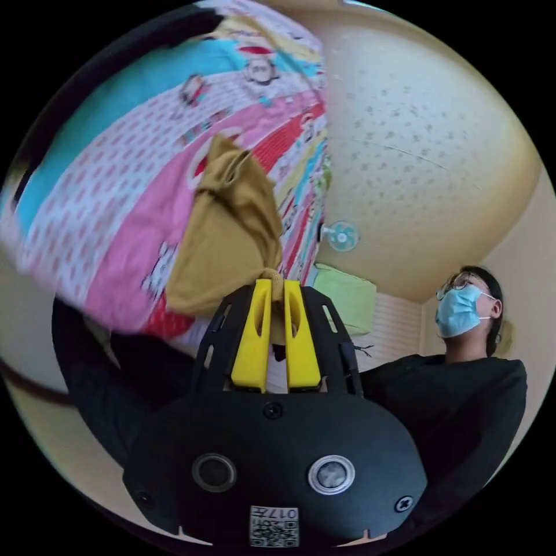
<question>What's the distance from my viewpoint to the spot at pixel (309, 193)?</question>
<answer>0.99 m</answer>
<question>What distance is the spot at pixel (366, 330) from the camera at?</question>
<answer>2.26 m</answer>
<question>how far the spot at pixel (397, 288) from the spot at pixel (366, 330)</question>
<answer>0.99 m</answer>
<question>I'd like to know the distance between the spot at pixel (416, 251) and the spot at pixel (353, 167).</question>
<answer>1.35 m</answer>
<question>camera to the spot at pixel (397, 288) distance pls</question>
<answer>2.44 m</answer>
